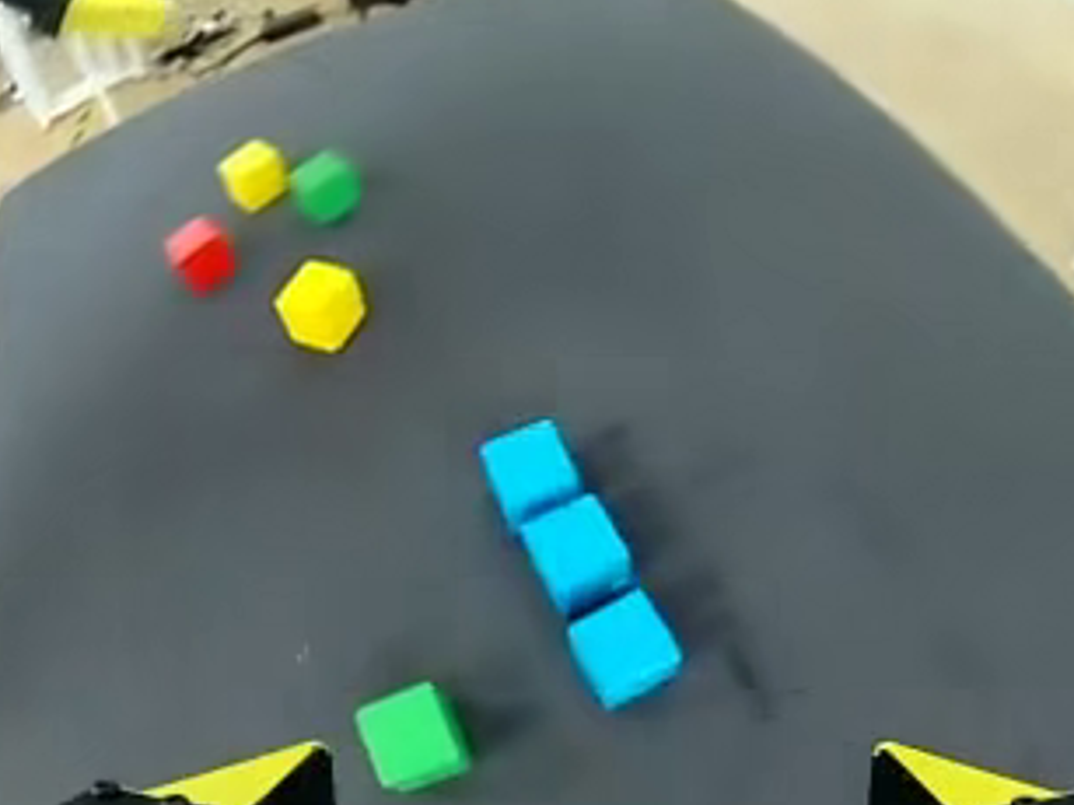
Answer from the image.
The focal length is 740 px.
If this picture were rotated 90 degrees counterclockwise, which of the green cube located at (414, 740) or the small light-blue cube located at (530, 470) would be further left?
the small light-blue cube
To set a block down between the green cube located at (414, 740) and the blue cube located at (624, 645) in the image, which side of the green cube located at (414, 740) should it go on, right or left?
right
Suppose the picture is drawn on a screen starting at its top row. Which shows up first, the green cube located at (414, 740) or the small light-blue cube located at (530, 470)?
the small light-blue cube
